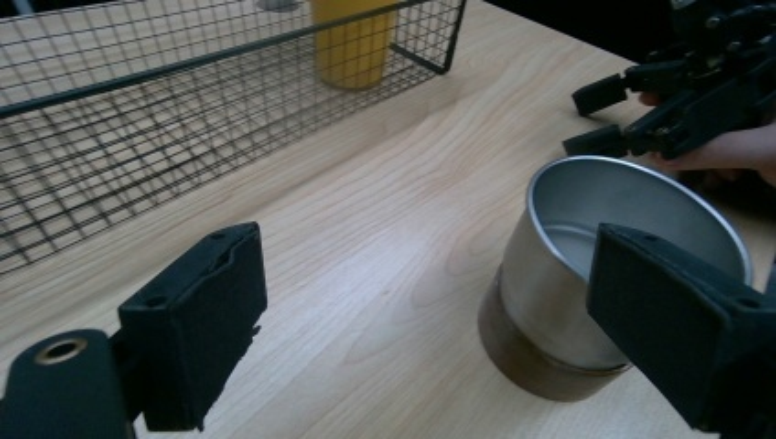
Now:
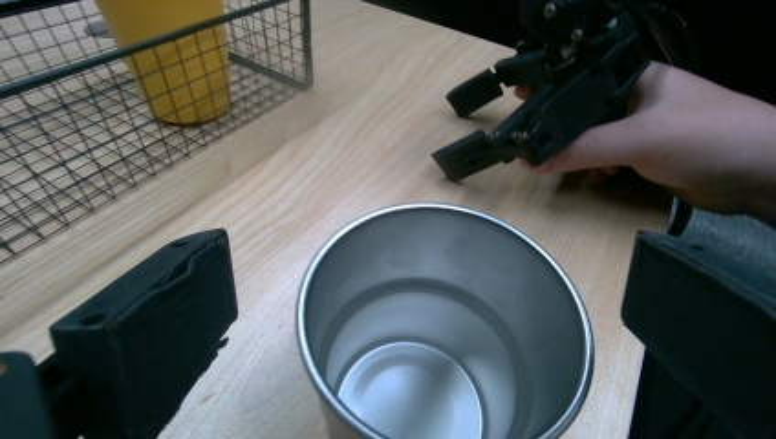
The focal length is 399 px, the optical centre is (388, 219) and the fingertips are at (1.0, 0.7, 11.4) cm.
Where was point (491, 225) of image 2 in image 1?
[659, 182]
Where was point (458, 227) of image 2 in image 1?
[628, 180]
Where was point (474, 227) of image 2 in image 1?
[643, 182]
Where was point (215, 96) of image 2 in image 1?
[373, 70]
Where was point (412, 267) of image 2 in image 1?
[575, 212]
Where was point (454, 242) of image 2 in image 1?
[621, 192]
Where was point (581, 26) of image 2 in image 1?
[739, 39]
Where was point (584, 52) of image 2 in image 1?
[734, 63]
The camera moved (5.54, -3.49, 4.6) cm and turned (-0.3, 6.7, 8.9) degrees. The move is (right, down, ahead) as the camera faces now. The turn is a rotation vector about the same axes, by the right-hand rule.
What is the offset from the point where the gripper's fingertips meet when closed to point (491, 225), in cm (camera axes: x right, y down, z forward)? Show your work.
In image 1: (659, 182)
Lens distortion: small
Without the rotation = (659, 182) rotated by (0.3, -6.7, -8.9) degrees = (588, 147)
Shift in x = 588 - 491 = 97 px
Pixels from centre = 588 - 388 = 200 px
Depth = (focal length * move right - pixels from centre * move ahead) / shift = (399 * 5.54 - 200 * 4.6) / 97 = (2210.46 - 920) / 97 = 1290.46 / 97 = 13.3 cm
Right of the camera = (x - centre x) * depth / focal length = (491 - 388) * 13.3 / 399 = 3.4 cm
Down from the camera = (y - centre y) * depth / focal length = (225 - 219) * 13.3 / 399 = 0.2 cm
From the fingertips = (right, down, depth) - fingertips = (3.4, 0.2, 13.3) - (1.0, 0.7, 11.4) = (2.4, -0.5, 1.9) cm
Between the fingers? no
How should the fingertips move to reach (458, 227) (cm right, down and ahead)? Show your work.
In image 1: (628, 180)
Lens distortion: small
Without the rotation = (628, 180) rotated by (0.3, -6.7, -8.9) degrees = (560, 149)
Shift in x = 560 - 458 = 102 px
Pixels from centre = 560 - 388 = 172 px
Depth = (focal length * move right - pixels from centre * move ahead) / shift = (399 * 5.54 - 172 * 4.6) / 102 = (2210.46 - 791.2) / 102 = 1419.26 / 102 = 13.9 cm
Right of the camera = (x - centre x) * depth / focal length = (458 - 388) * 13.9 / 399 = 2.4 cm
Down from the camera = (y - centre y) * depth / focal length = (227 - 219) * 13.9 / 399 = 0.3 cm
From the fingertips = (right, down, depth) - fingertips = (2.4, 0.3, 13.9) - (1.0, 0.7, 11.4) = (1.4, -0.4, 2.5) cm
Between the fingers? no
